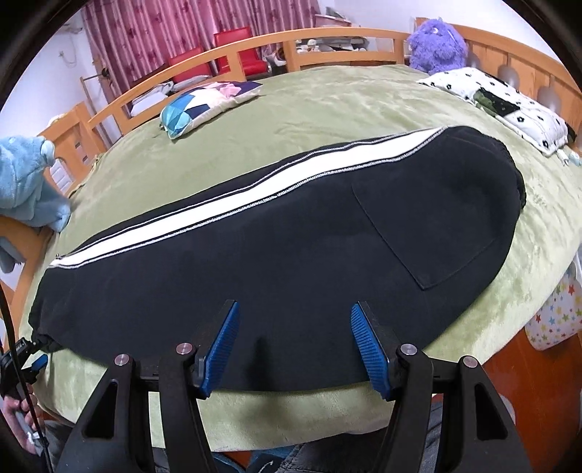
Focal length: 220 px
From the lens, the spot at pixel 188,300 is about 0.199 m away.
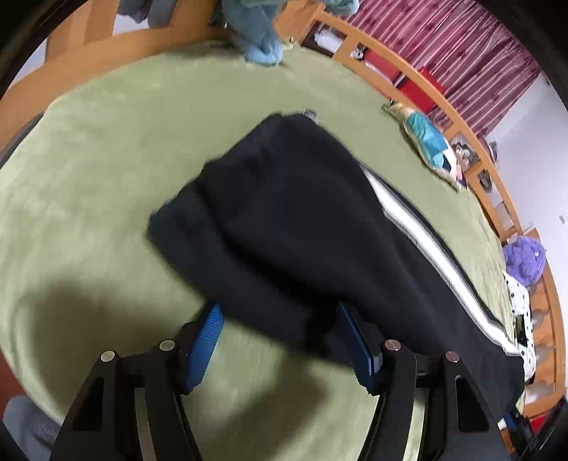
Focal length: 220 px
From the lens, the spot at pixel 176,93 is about 0.171 m away.
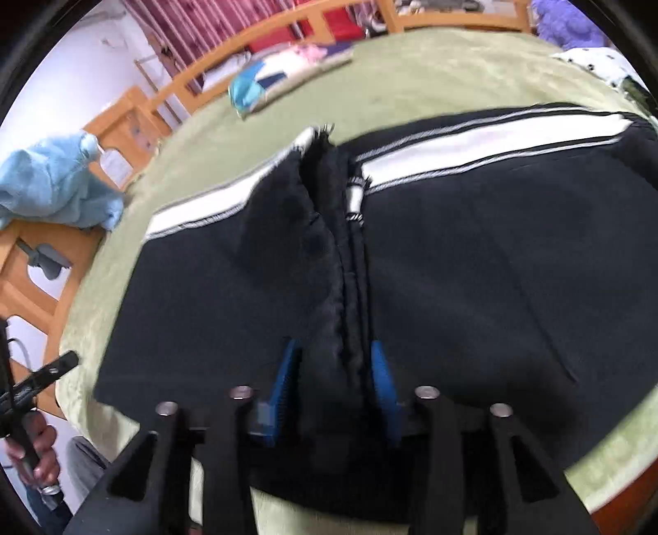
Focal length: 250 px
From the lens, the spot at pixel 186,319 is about 0.186 m away.
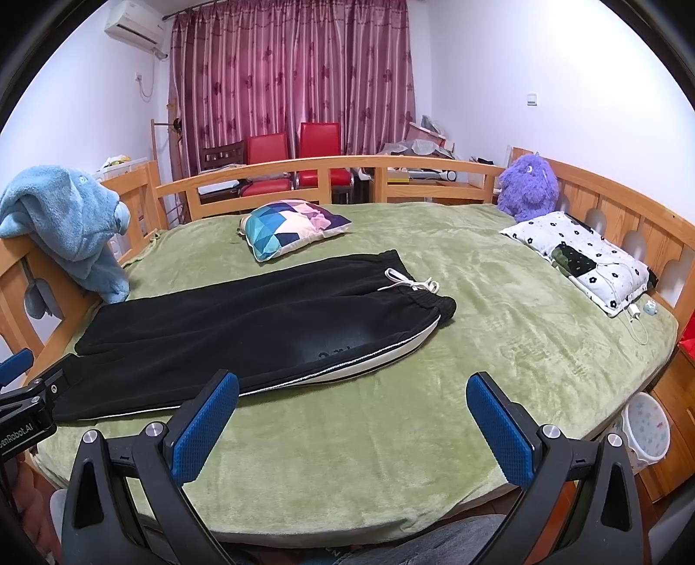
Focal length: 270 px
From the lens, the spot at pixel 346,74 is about 1.868 m away.
